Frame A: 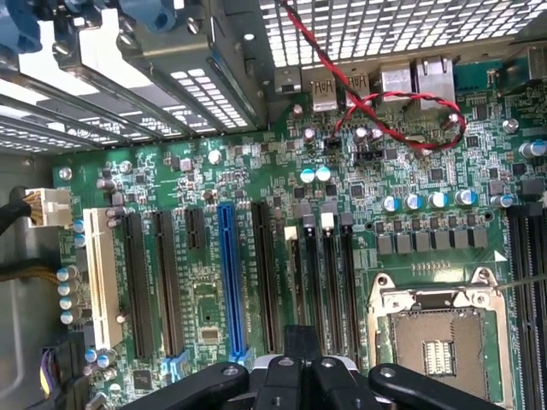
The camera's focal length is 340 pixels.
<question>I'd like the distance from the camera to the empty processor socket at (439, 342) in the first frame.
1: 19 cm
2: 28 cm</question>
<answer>1</answer>
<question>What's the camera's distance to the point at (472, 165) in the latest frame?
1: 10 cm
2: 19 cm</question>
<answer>2</answer>
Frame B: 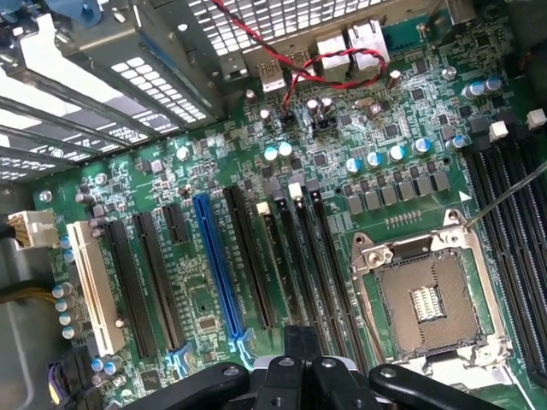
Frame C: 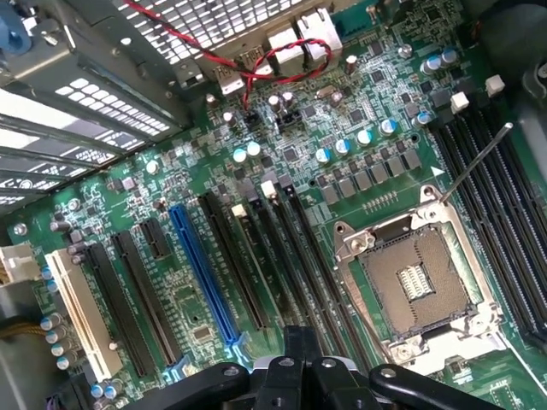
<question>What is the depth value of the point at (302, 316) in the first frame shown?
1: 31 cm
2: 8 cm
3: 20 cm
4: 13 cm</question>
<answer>3</answer>
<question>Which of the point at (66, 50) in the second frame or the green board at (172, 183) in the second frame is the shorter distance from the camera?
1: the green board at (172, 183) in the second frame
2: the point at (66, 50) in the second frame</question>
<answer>2</answer>
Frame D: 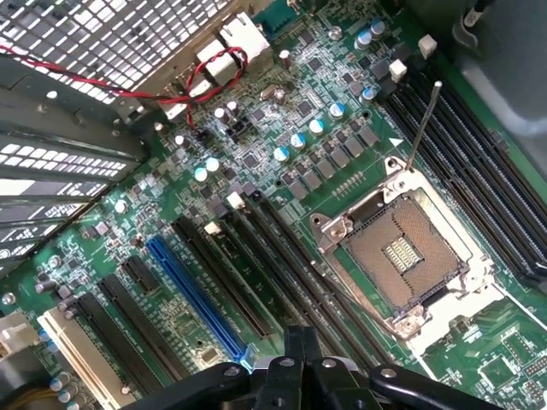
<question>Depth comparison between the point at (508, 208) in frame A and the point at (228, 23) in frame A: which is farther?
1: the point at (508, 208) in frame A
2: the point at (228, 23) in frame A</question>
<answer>1</answer>
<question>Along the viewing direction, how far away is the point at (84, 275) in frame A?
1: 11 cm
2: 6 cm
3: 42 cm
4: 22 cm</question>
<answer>4</answer>
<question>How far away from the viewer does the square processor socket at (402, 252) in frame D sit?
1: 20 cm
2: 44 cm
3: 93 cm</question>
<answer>1</answer>
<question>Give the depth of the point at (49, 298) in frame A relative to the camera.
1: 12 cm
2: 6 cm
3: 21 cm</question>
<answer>3</answer>
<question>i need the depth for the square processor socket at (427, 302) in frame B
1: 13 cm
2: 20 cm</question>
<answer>2</answer>
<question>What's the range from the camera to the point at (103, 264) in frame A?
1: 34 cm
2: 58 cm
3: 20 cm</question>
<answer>3</answer>
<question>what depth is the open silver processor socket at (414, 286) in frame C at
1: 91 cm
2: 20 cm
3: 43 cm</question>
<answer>2</answer>
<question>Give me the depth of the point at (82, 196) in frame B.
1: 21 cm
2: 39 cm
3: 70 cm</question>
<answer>1</answer>
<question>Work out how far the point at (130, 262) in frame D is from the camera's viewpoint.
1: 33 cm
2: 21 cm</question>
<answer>2</answer>
